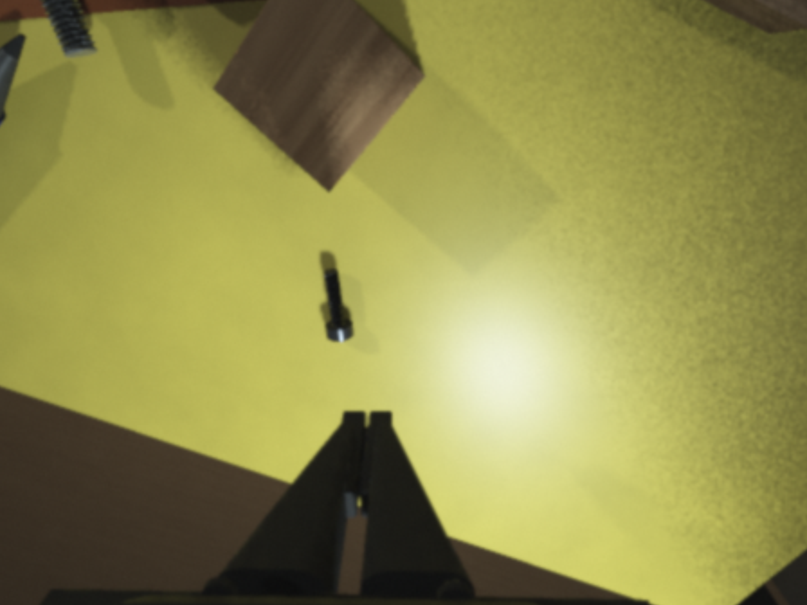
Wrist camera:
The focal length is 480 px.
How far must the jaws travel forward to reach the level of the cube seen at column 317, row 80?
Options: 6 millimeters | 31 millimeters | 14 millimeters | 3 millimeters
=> 31 millimeters
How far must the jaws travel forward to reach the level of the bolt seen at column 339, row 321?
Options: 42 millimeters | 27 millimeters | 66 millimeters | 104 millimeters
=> 66 millimeters
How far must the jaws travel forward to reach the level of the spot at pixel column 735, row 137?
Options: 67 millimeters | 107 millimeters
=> 67 millimeters
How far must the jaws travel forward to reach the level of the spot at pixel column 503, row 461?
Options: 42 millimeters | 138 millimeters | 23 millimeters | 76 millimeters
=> 76 millimeters
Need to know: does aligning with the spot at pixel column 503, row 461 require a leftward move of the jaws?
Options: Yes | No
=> No
